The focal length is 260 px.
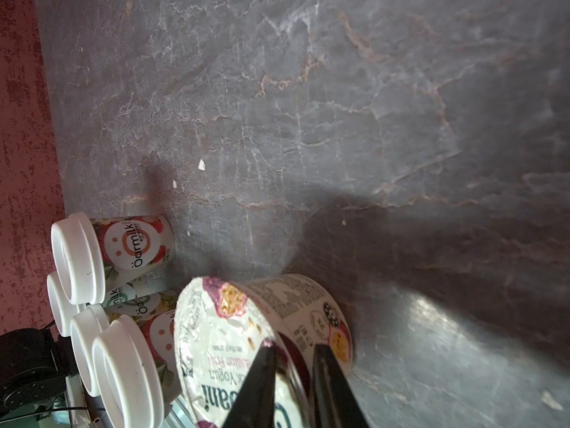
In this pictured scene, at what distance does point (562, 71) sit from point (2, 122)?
765mm

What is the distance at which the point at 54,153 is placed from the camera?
571 mm

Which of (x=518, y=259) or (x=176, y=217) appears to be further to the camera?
(x=176, y=217)

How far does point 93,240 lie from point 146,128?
0.113 m

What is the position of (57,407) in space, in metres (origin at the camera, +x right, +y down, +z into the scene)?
(-0.291, 0.231, 0.339)

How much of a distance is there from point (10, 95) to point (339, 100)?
68.7cm

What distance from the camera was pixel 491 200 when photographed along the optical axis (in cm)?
9.2

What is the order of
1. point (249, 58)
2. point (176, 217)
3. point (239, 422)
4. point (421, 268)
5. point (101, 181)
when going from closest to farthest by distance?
1. point (239, 422)
2. point (421, 268)
3. point (249, 58)
4. point (176, 217)
5. point (101, 181)

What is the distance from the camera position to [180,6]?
0.192 meters

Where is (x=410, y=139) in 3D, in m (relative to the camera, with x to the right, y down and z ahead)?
(0.052, -0.029, 0.106)

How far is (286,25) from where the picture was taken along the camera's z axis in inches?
5.36

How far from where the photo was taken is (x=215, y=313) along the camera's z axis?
0.120 meters

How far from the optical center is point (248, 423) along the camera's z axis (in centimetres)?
6.3

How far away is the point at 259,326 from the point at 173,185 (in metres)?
0.178

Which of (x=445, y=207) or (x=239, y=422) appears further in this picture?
(x=445, y=207)

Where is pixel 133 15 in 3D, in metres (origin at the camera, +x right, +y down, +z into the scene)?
(-0.138, -0.169, 0.239)

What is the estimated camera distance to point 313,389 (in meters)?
0.085

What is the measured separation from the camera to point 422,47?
0.098 meters

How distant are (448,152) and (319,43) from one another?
0.077 meters

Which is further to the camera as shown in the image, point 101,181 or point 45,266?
point 45,266

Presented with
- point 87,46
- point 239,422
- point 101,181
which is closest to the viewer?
point 239,422

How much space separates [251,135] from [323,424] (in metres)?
0.142

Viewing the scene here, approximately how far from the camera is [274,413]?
3.42 inches
